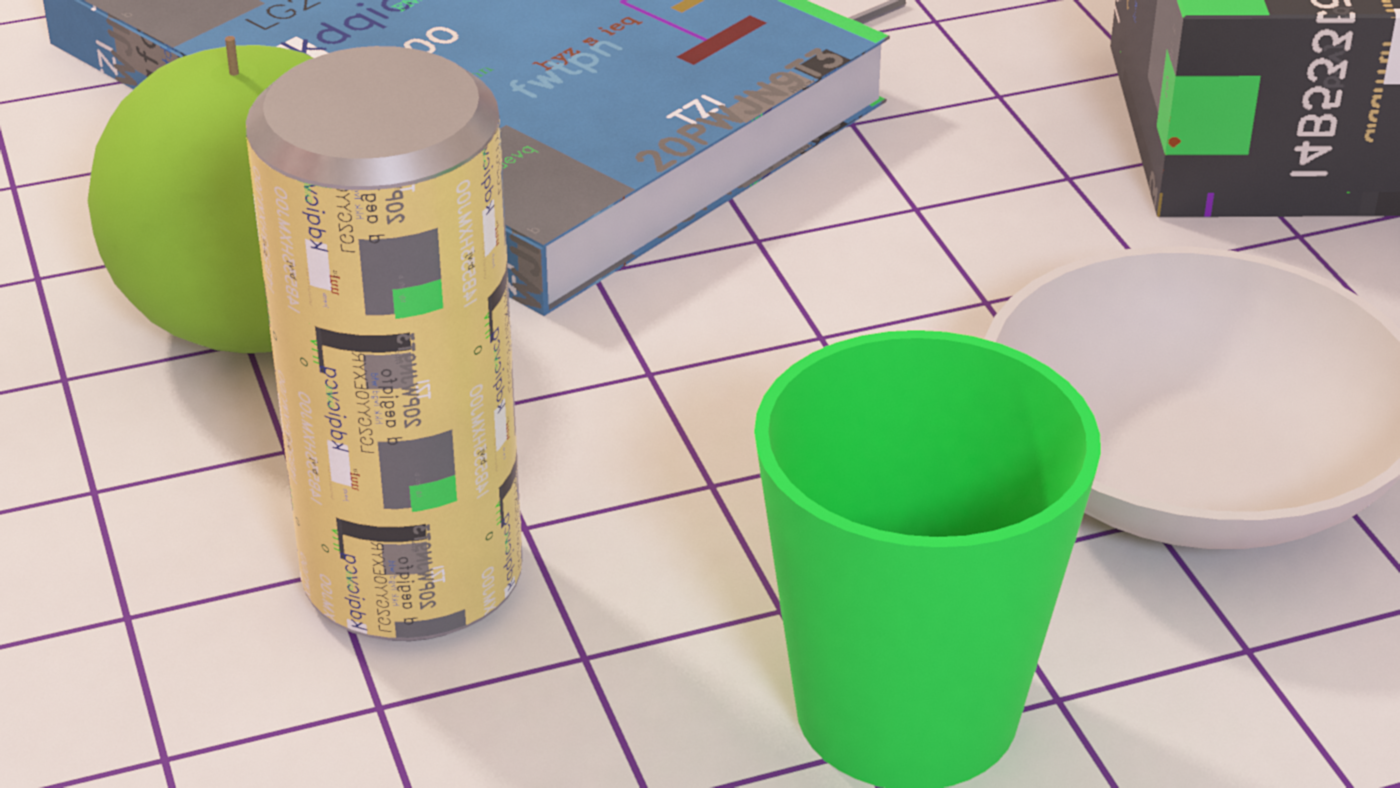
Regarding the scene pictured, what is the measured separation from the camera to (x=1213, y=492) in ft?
2.120

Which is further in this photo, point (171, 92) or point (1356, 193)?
point (1356, 193)

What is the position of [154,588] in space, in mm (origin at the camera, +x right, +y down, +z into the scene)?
(-131, 47, 623)

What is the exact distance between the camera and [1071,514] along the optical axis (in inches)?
20.74

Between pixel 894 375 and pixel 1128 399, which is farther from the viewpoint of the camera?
pixel 1128 399

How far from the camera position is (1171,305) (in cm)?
68.5

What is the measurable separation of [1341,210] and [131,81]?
36.7cm

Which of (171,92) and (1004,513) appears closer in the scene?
(1004,513)

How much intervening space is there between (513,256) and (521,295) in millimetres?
12

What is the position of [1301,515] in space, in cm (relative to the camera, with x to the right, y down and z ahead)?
(13.9, 2.8, 59.9)

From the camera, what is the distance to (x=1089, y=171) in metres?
0.769

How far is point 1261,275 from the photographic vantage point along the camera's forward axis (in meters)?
0.679

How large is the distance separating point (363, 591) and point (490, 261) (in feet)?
0.294

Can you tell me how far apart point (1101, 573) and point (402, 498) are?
0.172 metres

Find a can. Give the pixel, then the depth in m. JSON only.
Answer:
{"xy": [391, 336], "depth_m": 0.549}

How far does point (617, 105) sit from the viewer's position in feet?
2.471

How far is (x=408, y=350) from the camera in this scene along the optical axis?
552mm

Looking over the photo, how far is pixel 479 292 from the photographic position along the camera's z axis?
556 millimetres
